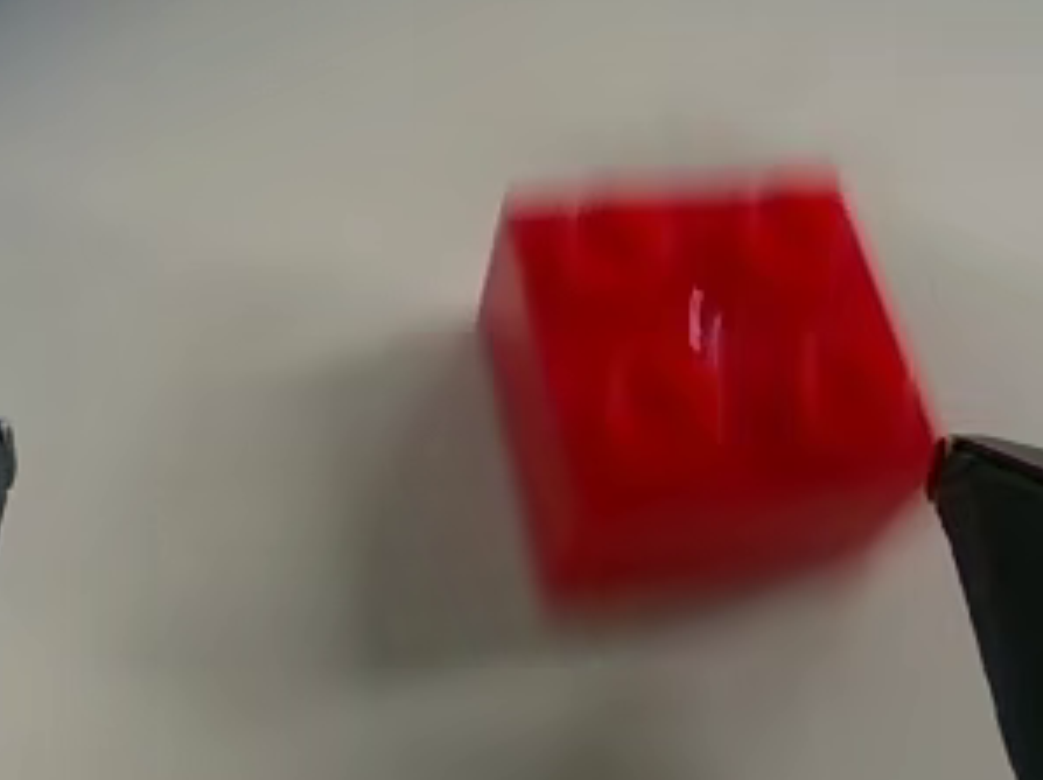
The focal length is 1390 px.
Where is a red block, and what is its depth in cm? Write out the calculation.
Pixel: (705, 376)
Endpoints: (664, 191), (754, 587)
Size in pixels = √((754 − 664)² + (587 − 191)²) = 406 px
True size ≈ 3.7 cm
Distance from the camera = focal length × true size / size in pixels = 1390 × 3.7 / 406 = 12.7 cm
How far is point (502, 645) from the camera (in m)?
0.125
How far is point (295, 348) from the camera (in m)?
0.139
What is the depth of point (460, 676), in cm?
12.3
